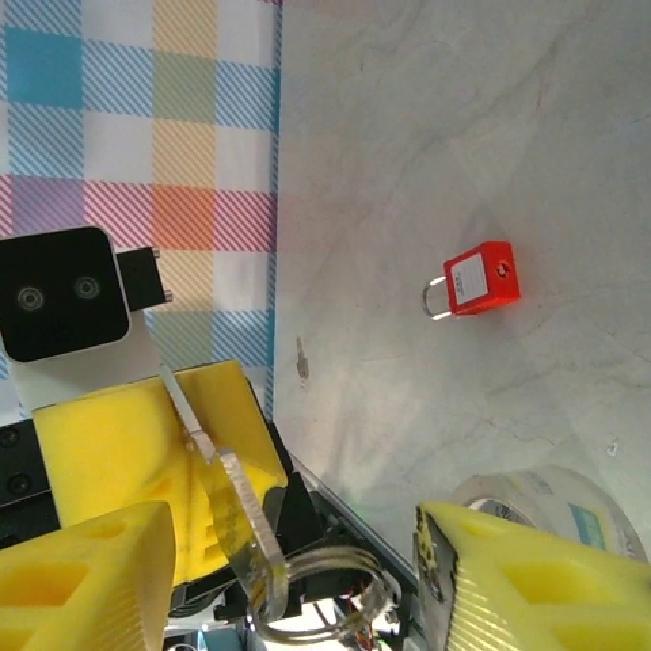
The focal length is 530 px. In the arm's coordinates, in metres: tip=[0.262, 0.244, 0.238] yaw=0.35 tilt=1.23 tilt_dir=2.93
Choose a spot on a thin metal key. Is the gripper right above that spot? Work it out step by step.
Thin metal key: at (246, 536)
Spot straight below the gripper: (292, 528)
Error right in the image ≈ 0.000 m
Error up in the image ≈ 0.000 m
Image right, in the arm's axes = (cos(yaw), sin(yaw)) = (cos(0.35), sin(0.35)) = (0.939, 0.343)
Image up, in the arm's axes = (-sin(yaw), cos(yaw)) = (-0.343, 0.939)
Move = error right * image right + error up * image up = 0.000 * (0.939, 0.343) + 0.000 * (-0.343, 0.939) = (0.000, 0.000) m
Target = tip + move = (0.262, 0.244) + (0.000, 0.000) = (0.262, 0.244) m
Distance to move = sqrt(0.000^2 + 0.000^2) = 0.000 m
Lined up (within 0.02 m)? 0.000 < 0.02, so yes
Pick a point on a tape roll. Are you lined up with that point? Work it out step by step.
Tape roll: at (548, 498)
Spot straight below the gripper: (292, 528)
Error right in the image ≈ -0.123 m (as if seen from straight overhead; perspective puts the point's pixel right of the landing spot)
Error up in the image ≈ -0.043 m (as if seen from straight overhead; perspective puts the point's pixel above the landing spot)
Image right, in the arm's axes = (cos(yaw), sin(yaw)) = (cos(0.35), sin(0.35)) = (0.939, 0.343)
Image up, in the arm's axes = (-sin(yaw), cos(yaw)) = (-0.343, 0.939)
Move = error right * image right + error up * image up = -0.123 * (0.939, 0.343) + (-0.043) * (-0.343, 0.939) = (-0.101, -0.083) m
Target = tip + move = (0.262, 0.244) + (-0.101, -0.083) = (0.161, 0.161) m
Distance to move = sqrt((-0.101)^2 + (-0.083)^2) = 0.131 m
Lined up (within 0.02 m)? 0.131 >= 0.02, so no
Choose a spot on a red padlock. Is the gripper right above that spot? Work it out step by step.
Red padlock: at (482, 277)
Spot straight below the gripper: (292, 528)
Error right in the image ≈ -0.176 m (as if seen from straight overhead; perspective puts the point's pixel right of the landing spot)
Error up in the image ≈ 0.082 m
Image right, in the arm's axes = (cos(yaw), sin(yaw)) = (cos(0.35), sin(0.35)) = (0.939, 0.343)
Image up, in the arm's axes = (-sin(yaw), cos(yaw)) = (-0.343, 0.939)
Move = error right * image right + error up * image up = -0.176 * (0.939, 0.343) + 0.082 * (-0.343, 0.939) = (-0.193, 0.017) m
Target = tip + move = (0.262, 0.244) + (-0.193, 0.017) = (0.069, 0.261) m
Distance to move = sqrt((-0.193)^2 + 0.017^2) = 0.194 m
Lined up (within 0.02 m)? 0.194 >= 0.02, so no
